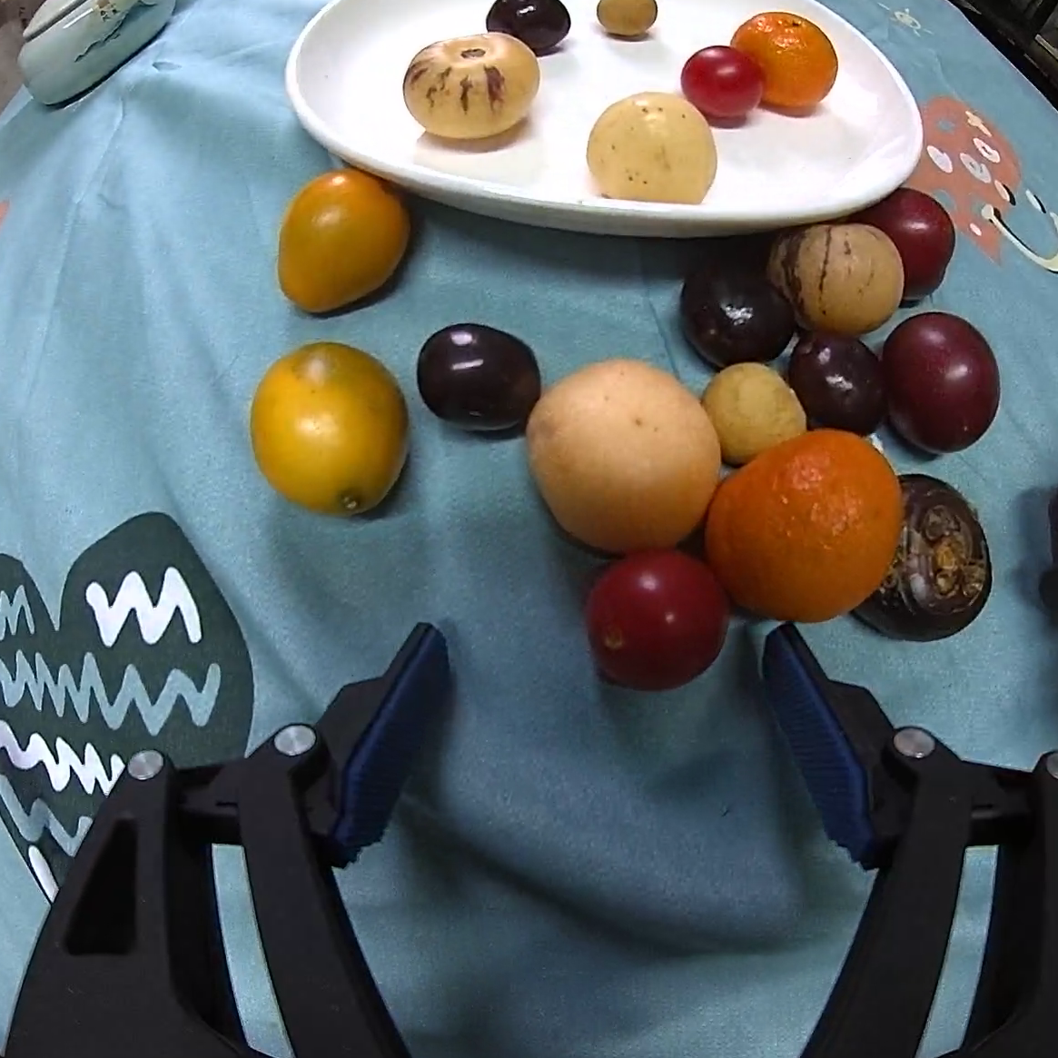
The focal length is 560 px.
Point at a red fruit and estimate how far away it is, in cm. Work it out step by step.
Location: (657, 611)
Endpoints: (588, 628), (728, 611)
Span in pixels = √((728 − 588)² + (628 − 611)²) = 141 px
True span ≈ 2.9 cm
Distance from the camera = focal length × true span ÷ span in pixels = 560 × 2.9 ÷ 141 = 11.5 cm
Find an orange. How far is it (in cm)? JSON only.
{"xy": [803, 529], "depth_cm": 10.0}
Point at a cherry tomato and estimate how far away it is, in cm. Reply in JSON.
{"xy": [722, 82], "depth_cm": 16.0}
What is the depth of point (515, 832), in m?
0.108
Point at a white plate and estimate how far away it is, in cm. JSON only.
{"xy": [828, 164], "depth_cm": 17.7}
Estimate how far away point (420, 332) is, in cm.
14.6
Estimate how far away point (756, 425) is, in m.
0.130
